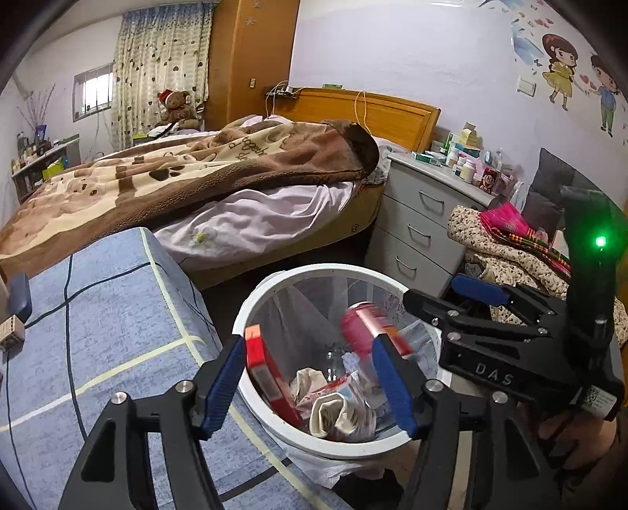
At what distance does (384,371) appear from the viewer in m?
0.098

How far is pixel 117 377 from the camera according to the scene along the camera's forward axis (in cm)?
16.4

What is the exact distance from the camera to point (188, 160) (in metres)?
0.787

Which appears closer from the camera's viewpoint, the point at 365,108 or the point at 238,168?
the point at 238,168

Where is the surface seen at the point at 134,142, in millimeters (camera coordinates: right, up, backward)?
(-1672, 1243, -1550)

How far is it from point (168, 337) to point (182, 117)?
95.60 inches

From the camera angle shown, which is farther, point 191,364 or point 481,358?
point 191,364

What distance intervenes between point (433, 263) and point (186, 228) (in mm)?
776

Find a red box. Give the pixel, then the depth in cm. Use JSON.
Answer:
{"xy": [267, 377], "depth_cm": 19.3}

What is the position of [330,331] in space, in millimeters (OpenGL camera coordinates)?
(30, -91, -378)

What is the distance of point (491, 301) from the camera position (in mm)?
160

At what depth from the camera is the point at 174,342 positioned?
0.210m

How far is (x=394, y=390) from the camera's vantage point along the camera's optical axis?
0.276 ft

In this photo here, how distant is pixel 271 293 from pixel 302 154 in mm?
653

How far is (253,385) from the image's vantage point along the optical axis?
0.192 m

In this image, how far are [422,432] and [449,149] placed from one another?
1140 mm

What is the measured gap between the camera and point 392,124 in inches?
39.98

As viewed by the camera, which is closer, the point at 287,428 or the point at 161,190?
the point at 287,428
